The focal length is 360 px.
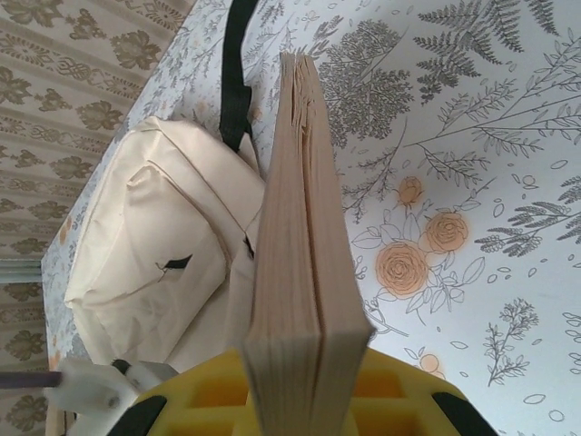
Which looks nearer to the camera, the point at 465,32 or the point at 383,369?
the point at 383,369

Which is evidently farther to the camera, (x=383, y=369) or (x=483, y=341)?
(x=483, y=341)

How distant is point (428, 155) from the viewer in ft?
0.819

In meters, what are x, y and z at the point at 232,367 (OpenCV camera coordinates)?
(-0.012, 0.031, 0.073)

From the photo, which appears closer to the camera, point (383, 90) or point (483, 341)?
point (483, 341)

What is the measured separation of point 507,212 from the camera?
21.5cm

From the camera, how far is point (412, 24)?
0.878 ft

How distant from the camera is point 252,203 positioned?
32.8 centimetres

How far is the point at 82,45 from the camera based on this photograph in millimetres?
503

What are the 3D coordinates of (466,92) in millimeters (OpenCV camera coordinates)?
(117, -85, 237)

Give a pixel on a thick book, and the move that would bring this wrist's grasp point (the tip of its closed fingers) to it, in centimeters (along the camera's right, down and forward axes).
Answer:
(295, 227), offset (-0.1, -3.4, -3.3)

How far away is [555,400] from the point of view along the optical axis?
191mm

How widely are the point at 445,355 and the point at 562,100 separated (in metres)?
0.169

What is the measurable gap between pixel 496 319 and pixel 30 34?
0.619 metres

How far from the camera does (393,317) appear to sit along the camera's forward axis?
25.5cm

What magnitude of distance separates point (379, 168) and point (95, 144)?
584mm

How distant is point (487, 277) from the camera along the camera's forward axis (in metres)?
0.218

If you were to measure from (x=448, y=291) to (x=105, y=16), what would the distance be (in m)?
0.548
